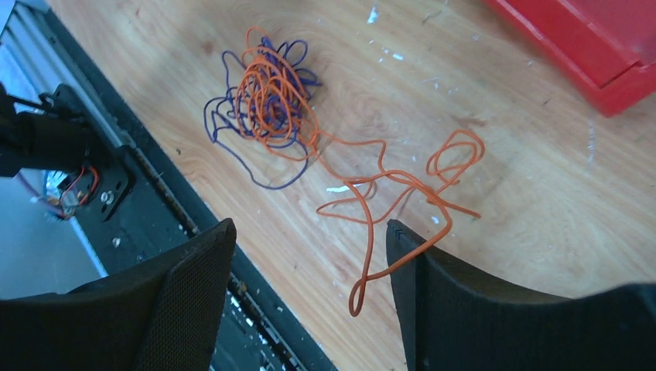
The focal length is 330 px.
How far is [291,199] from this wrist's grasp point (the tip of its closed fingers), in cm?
13.8

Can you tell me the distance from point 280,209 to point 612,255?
0.750 feet

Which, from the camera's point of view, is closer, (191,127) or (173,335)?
(173,335)

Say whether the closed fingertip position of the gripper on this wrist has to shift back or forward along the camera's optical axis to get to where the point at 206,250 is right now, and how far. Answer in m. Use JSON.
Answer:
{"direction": "back", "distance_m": 0.040}

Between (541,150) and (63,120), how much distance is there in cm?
47.2

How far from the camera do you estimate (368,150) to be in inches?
10.18

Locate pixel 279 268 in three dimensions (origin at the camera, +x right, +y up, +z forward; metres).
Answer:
(-0.039, -0.073, 0.286)

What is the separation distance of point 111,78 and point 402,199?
1.258ft

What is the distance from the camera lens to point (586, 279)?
7.71 inches

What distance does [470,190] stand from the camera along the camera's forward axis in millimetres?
226

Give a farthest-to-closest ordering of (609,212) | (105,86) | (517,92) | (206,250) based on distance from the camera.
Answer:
(105,86) > (517,92) > (609,212) > (206,250)

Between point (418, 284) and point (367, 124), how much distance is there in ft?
0.593

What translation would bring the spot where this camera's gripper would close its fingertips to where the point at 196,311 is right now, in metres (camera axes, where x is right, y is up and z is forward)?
(-0.033, -0.020, -0.048)

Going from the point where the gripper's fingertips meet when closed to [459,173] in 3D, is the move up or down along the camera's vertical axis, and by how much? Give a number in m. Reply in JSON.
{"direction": "up", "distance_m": 0.026}

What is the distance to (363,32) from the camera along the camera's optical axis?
0.266m

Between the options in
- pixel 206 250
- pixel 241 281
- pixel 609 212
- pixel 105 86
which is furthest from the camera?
pixel 105 86

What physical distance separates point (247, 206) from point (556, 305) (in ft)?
0.922

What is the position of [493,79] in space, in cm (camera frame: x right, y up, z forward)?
(11.4, 7.1, 22.4)

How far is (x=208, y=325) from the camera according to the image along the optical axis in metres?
0.111

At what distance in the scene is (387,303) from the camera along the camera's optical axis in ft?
0.804

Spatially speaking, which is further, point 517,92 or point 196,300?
point 517,92

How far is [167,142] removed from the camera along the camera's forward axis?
35.4cm

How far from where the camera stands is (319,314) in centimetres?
26.7

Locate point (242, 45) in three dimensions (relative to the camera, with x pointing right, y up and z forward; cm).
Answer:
(-7.9, 13.3, 31.9)

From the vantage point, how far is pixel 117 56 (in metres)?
0.402

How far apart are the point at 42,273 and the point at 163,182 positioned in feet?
0.793

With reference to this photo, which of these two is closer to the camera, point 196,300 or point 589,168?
point 196,300
